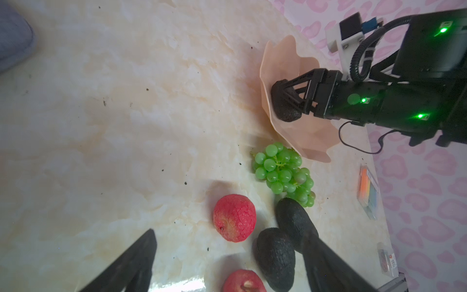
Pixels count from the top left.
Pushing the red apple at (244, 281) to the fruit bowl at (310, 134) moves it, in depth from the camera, farther
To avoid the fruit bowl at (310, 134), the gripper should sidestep left.
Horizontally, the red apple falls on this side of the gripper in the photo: right
